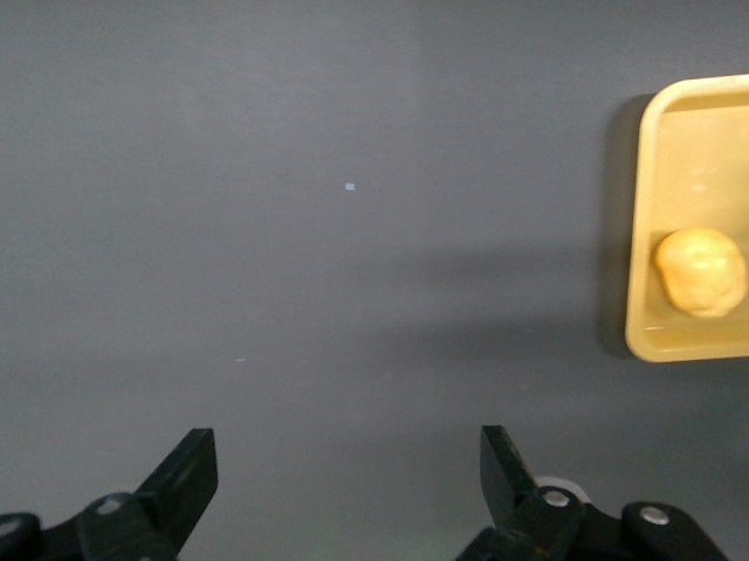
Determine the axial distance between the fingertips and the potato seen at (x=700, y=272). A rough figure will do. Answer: 0.25 m
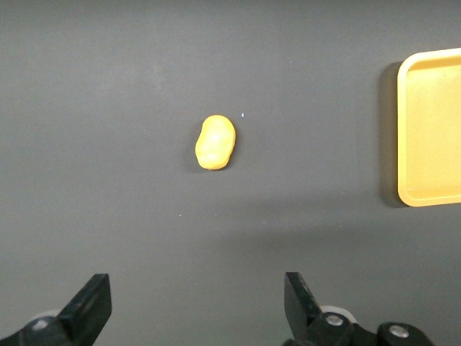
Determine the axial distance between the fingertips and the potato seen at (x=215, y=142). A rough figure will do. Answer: 0.34 m
